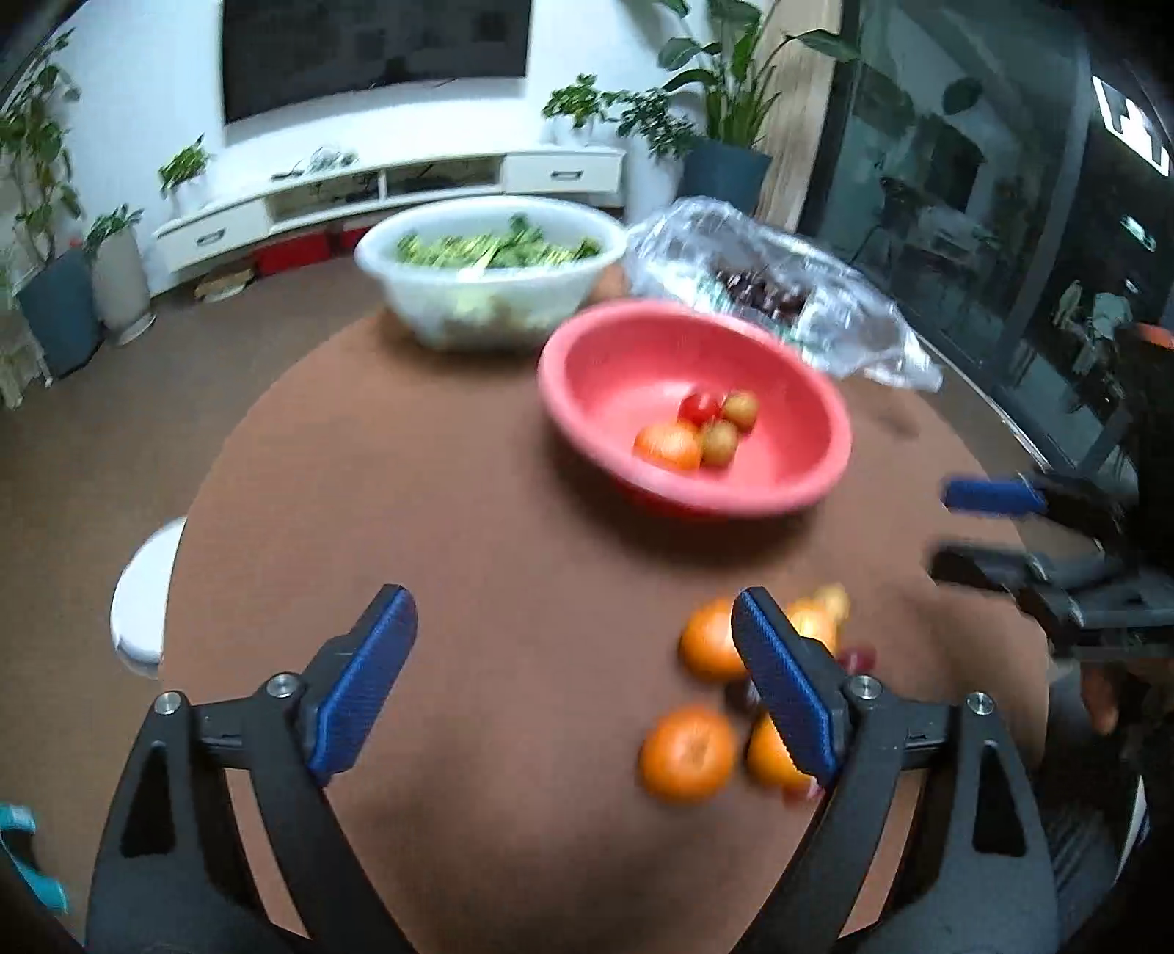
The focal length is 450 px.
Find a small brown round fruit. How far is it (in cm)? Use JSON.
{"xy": [719, 439], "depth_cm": 27.6}
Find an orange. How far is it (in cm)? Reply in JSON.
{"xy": [690, 750], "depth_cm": 14.7}
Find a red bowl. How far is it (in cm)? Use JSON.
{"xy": [617, 369], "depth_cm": 31.8}
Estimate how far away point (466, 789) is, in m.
0.152
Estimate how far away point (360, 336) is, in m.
0.372
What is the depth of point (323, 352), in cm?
35.3
